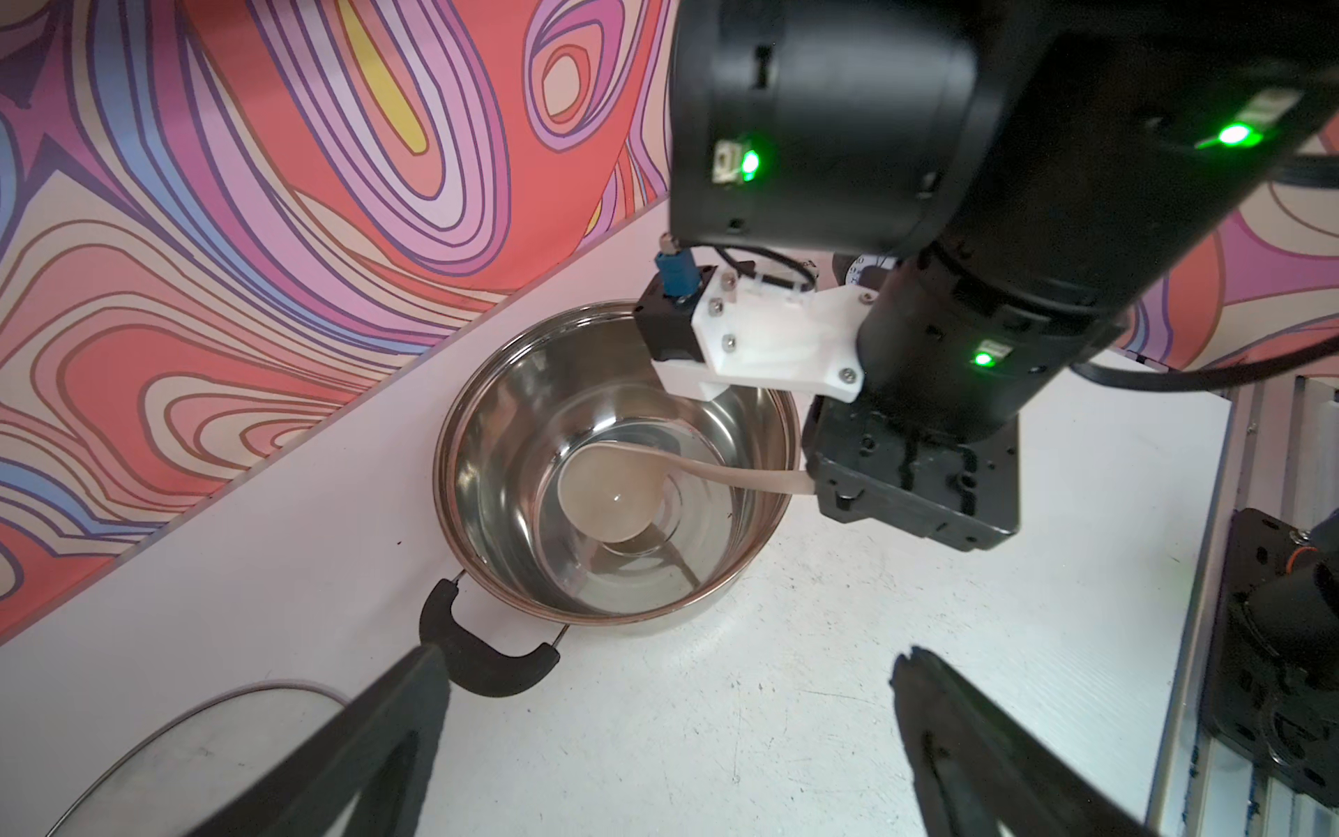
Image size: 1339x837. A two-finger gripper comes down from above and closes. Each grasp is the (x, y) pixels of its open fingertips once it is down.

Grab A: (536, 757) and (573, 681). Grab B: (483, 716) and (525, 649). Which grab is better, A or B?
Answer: B

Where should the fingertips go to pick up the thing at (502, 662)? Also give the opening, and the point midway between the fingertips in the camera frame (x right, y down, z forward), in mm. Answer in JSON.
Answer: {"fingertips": [[463, 716], [510, 633]], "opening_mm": 45, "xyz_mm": [-109, 144, 275]}

